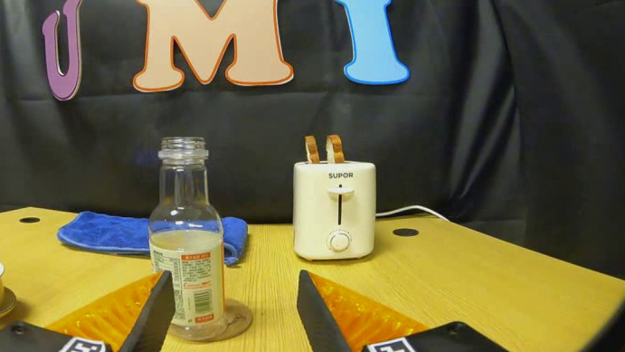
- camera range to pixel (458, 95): 632 millimeters.
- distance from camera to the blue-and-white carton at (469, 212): No blue-and-white carton in this image.
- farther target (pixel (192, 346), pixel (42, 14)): Pixel (42, 14).
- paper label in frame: YES.
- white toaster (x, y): (334, 209)
